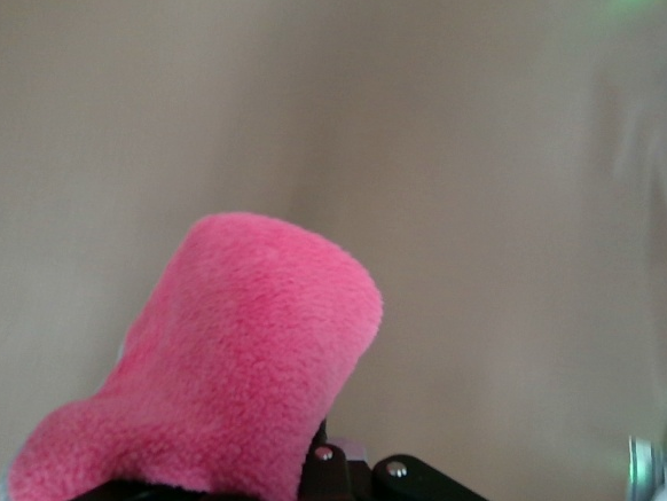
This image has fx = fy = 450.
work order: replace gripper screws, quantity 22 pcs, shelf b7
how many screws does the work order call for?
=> 22 pcs
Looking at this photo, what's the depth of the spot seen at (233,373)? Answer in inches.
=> 4.8 inches.
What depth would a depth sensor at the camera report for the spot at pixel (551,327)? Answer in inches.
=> I'd estimate 20.6 inches.
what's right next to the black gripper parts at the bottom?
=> a fuzzy pink item
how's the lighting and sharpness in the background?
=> pretty dim and blurry
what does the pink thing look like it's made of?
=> it looks like a soft, fuzzy fleece or plush fabric.
